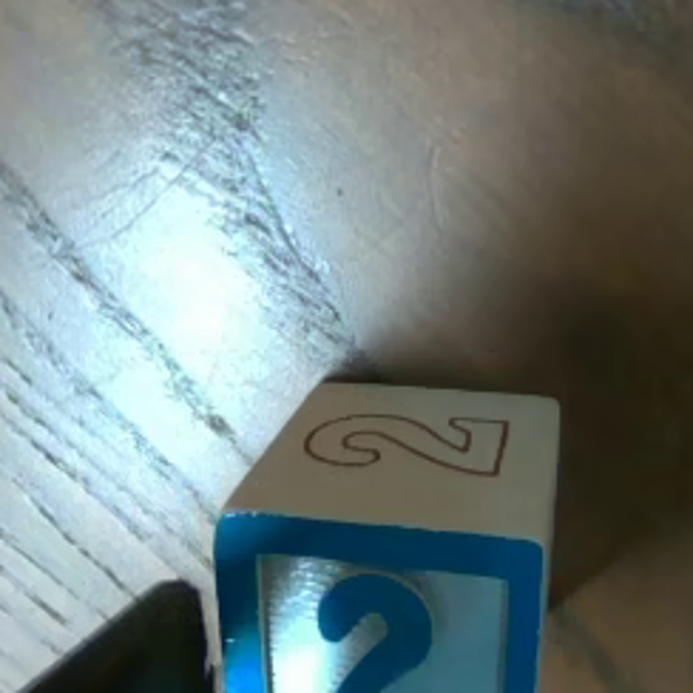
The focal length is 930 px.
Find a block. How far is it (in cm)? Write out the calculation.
Pixel: (382, 529)
Edges: (216, 576), (544, 602)
Size in the image = √((544 - 216)² + (602 - 576)²) = 329 px
Actual size ≈ 2.9 cm
Distance = focal length · actual size / size in the image = 930 · 2.9 / 329 = 8.2 cm
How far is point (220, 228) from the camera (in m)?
0.10
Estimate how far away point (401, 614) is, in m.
0.08
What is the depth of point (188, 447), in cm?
11.5
